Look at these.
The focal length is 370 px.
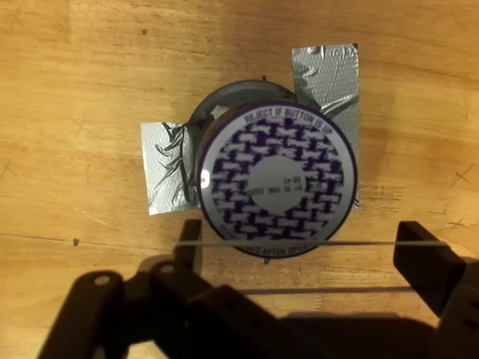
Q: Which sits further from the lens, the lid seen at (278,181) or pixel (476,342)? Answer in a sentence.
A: From the camera's viewpoint, the farther of pixel (476,342) and the lid seen at (278,181) is the lid seen at (278,181).
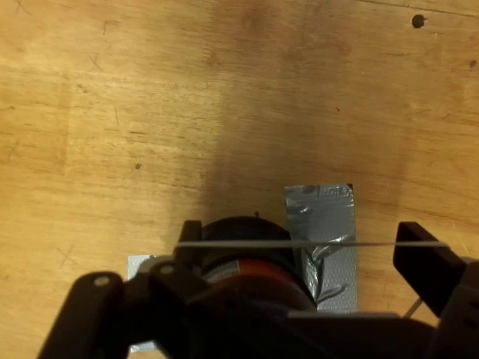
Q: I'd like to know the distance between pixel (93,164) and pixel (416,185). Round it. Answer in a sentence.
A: The distance from pixel (93,164) to pixel (416,185) is 23 centimetres.
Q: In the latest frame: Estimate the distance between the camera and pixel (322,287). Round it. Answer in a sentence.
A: Pixel (322,287) sits 26 centimetres from the camera.
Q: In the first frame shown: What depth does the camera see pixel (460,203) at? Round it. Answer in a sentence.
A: The camera sees pixel (460,203) at a depth of 29 centimetres.
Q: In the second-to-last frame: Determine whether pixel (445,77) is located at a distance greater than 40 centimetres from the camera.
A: No.
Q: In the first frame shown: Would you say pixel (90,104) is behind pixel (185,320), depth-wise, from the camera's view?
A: Yes.
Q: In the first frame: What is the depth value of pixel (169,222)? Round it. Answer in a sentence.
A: The scene depth at pixel (169,222) is 28 centimetres.
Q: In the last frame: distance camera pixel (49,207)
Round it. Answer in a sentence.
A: The scene depth at pixel (49,207) is 26 centimetres.
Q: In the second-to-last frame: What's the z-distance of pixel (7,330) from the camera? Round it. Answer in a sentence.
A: The z-distance from the camera to pixel (7,330) is 29 centimetres.
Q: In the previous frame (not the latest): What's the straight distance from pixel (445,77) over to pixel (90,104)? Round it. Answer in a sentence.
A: A string stretched from pixel (445,77) to pixel (90,104) would measure 26 centimetres.
